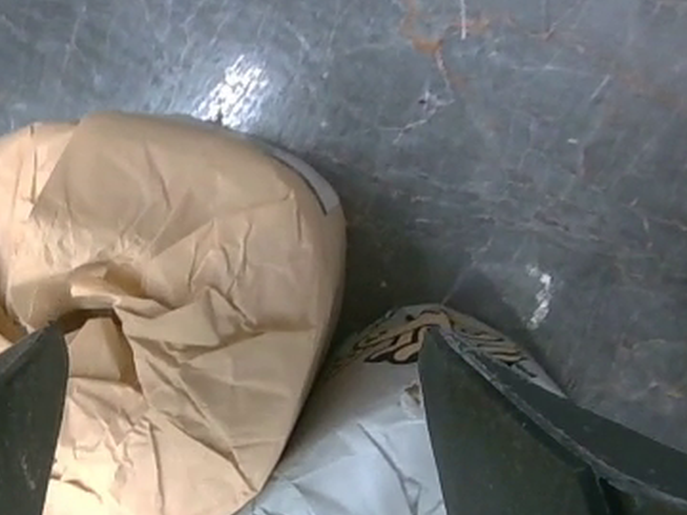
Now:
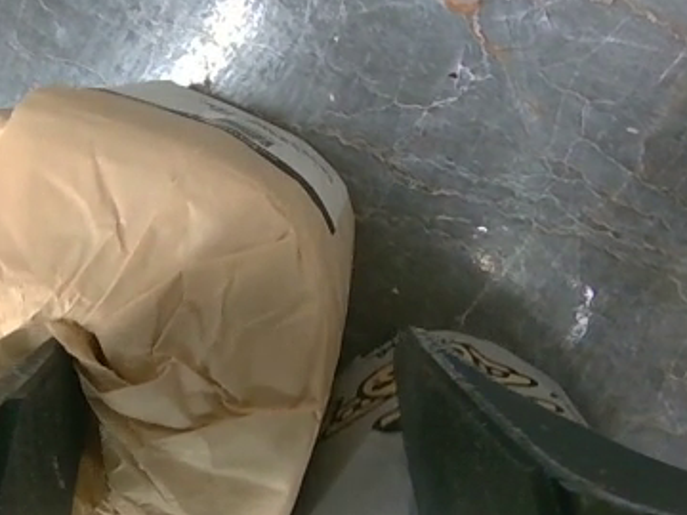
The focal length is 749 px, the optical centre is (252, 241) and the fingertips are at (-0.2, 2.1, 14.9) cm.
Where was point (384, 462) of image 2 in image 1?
[369, 380]
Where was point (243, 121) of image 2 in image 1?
[250, 140]
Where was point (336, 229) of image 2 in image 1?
[329, 214]
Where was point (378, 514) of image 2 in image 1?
[364, 411]
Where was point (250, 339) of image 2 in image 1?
[263, 275]
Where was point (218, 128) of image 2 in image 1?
[234, 138]
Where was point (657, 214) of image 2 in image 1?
[598, 210]
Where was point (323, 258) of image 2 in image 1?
[318, 225]
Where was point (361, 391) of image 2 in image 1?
[356, 346]
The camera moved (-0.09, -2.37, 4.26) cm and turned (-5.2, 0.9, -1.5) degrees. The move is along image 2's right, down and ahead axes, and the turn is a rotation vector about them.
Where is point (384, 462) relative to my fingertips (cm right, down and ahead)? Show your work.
Same point in image 1: (369, 380)
Lens distortion: small
With the camera's turn undone = (369, 380) rotated by (5.2, -0.9, 1.5) degrees = (353, 313)
Parallax in y = 313 − 462 = -149 px
Pixels from centre = 313 − 241 = 72 px
Depth = (focal length × move down − pixels from centre × move ahead) / parallax = (749 × (-2.37) − 72 × 4.26) / (-149) = (-1775.13 − 306.72) / (-149) = -2081.85 / (-149) = 14.0 cm
Right of the camera = (x − centre x) × depth / focal length = (384 − 252) × 14.0 / 749 = 2.5 cm
Down from the camera = (y − centre y) × depth / focal length = (462 − 241) × 14.0 / 749 = 4.1 cm
From the fingertips = (right, down, depth) − fingertips = (2.5, 4.1, 14.0) − (-0.2, 2.1, 14.9) = (2.7, 2.0, -0.9) cm
Between the fingers? maybe
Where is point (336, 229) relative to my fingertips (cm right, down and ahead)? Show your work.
Same point in image 1: (329, 214)
Lens distortion: small
With the camera's turn undone = (329, 214) rotated by (5.2, -0.9, 1.5) degrees = (319, 148)
Parallax in y = 148 − 229 = -81 px
Pixels from centre = 148 − 241 = -93 px
Depth = (focal length × move down − pixels from centre × move ahead) / parallax = (749 × (-2.37) − (-93) × 4.26) / (-81) = (-1775.13 − (-396.18)) / (-81) = -1378.95 / (-81) = 17.0 cm
Right of the camera = (x − centre x) × depth / focal length = (336 − 252) × 17.0 / 749 = 1.9 cm
Down from the camera = (y − centre y) × depth / focal length = (229 − 241) × 17.0 / 749 = -0.3 cm
From the fingertips = (right, down, depth) − fingertips = (1.9, -0.3, 17.0) − (-0.2, 2.1, 14.9) = (2.1, -2.4, 2.1) cm
Between the fingers? no
